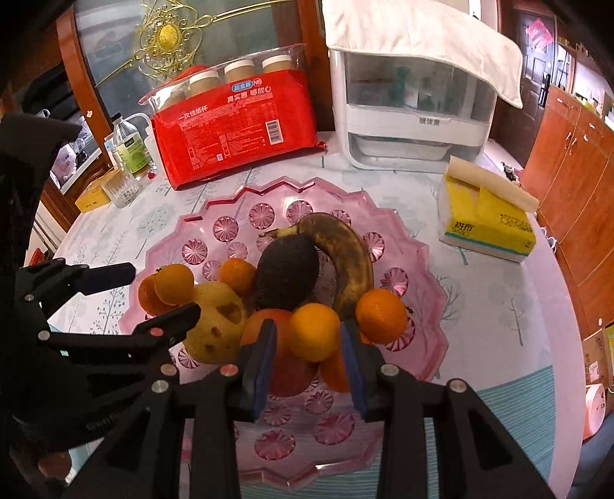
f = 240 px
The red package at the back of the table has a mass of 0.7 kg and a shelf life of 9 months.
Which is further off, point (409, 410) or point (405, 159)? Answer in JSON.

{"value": "point (405, 159)"}

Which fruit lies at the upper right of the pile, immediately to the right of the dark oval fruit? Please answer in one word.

Banana

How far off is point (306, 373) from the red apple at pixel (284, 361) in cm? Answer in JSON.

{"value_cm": 1.7}

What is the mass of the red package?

The mass of the red package is 0.7 kg.

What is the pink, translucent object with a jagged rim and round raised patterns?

A pink fruit bowl

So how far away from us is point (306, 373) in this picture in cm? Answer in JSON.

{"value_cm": 14.4}

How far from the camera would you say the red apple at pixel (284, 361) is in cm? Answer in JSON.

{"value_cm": 14.2}

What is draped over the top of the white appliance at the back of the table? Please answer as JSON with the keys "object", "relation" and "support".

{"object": "white cloth", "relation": "on", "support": "white appliance"}

